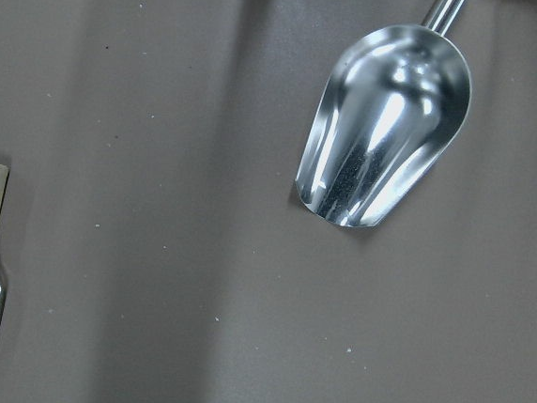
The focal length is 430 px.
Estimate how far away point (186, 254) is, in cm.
34.0
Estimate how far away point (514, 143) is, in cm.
33.9
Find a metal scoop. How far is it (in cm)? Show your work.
Pixel: (396, 100)
Edge pixels: (346, 49), (454, 136)
Apparent span = √((454 - 346)² + (136 - 49)²) = 139 px
Physical span ≈ 9.7 cm
Depth = focal length × physical span / apparent span = 430 × 9.7 / 139 = 30.0 cm
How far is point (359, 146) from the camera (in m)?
0.316
